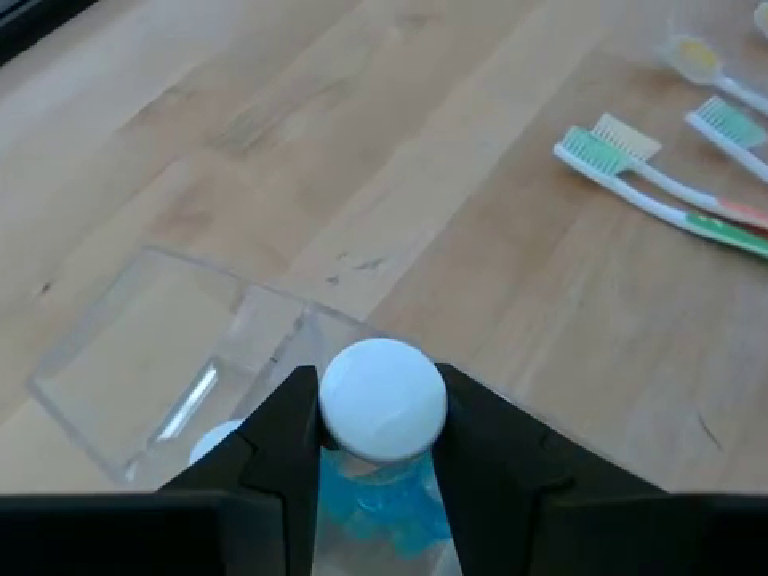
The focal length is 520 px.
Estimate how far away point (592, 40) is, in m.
0.299
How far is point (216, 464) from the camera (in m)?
0.065
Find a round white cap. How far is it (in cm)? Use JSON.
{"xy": [384, 386], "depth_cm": 9.0}
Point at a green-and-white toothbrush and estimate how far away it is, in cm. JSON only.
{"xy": [583, 151], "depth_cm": 24.5}
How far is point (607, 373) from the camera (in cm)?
20.7
